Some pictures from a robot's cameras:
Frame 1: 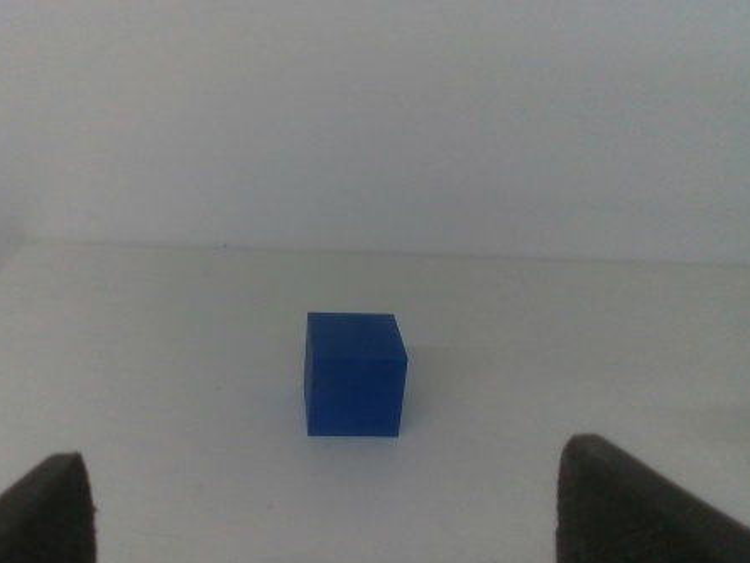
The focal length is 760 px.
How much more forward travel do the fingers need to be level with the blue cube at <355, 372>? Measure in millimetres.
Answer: 251 mm more.
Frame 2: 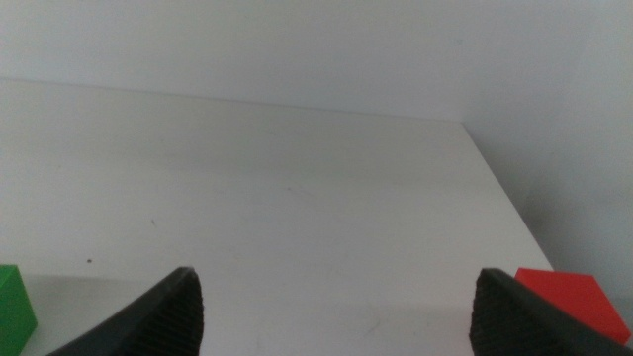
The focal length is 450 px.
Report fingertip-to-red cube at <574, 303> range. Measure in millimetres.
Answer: It measures 224 mm.
